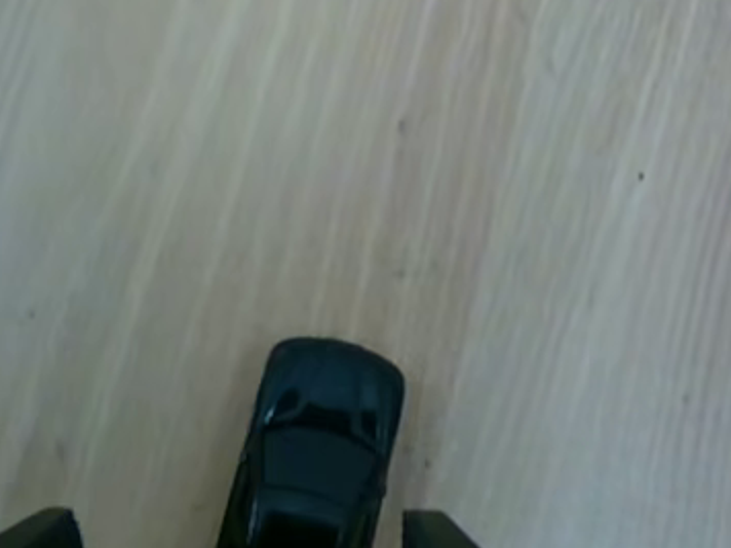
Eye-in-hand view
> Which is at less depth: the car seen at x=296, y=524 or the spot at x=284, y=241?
The car seen at x=296, y=524, I think.
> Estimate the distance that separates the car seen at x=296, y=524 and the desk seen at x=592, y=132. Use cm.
Around 10.5 cm.
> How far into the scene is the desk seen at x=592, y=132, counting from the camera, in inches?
Approximately 7.0 in.
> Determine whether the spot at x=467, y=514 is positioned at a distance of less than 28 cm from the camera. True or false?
True
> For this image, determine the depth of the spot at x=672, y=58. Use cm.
It's about 18.3 cm away.
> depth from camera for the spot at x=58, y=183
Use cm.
I'd say 16.6 cm.
